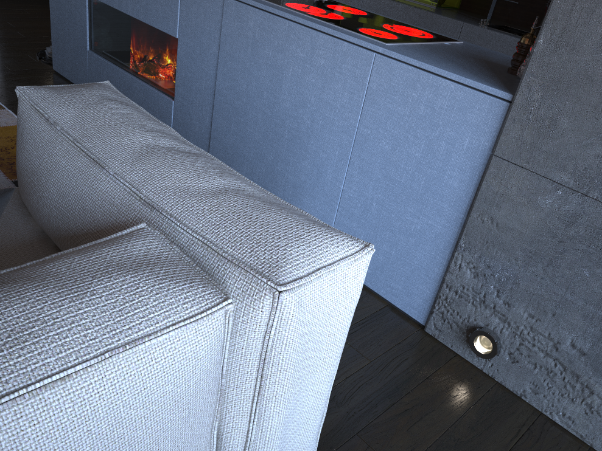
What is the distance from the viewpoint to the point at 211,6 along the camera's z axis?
2.26 metres

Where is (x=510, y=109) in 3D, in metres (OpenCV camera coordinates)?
(0.57, -0.32, 1.47)

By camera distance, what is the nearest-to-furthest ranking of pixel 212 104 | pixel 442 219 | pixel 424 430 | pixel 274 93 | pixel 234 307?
pixel 234 307 < pixel 424 430 < pixel 442 219 < pixel 274 93 < pixel 212 104

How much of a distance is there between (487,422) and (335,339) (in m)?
0.79

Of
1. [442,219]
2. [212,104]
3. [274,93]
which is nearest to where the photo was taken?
[442,219]

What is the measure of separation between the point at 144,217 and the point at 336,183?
1.06m

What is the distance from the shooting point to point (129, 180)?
1109mm

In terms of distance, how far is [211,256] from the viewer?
943 millimetres

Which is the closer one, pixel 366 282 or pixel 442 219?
pixel 442 219

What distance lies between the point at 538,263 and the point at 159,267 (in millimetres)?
1123

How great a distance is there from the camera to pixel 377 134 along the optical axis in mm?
1818

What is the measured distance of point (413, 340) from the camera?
5.98ft

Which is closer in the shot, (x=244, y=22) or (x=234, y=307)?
(x=234, y=307)

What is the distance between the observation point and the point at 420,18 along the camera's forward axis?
4.11 meters

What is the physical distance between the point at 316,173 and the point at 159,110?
1.09 m

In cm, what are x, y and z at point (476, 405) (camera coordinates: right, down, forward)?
(52, 54, 161)

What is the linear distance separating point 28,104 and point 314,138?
0.99m

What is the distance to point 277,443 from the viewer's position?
1.07 meters

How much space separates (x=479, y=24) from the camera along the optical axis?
3922 mm

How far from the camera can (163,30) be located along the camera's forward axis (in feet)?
8.33

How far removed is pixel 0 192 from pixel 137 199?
259 millimetres

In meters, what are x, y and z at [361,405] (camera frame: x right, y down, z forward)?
(0.17, 0.51, 1.53)

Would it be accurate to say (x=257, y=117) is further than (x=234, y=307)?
Yes
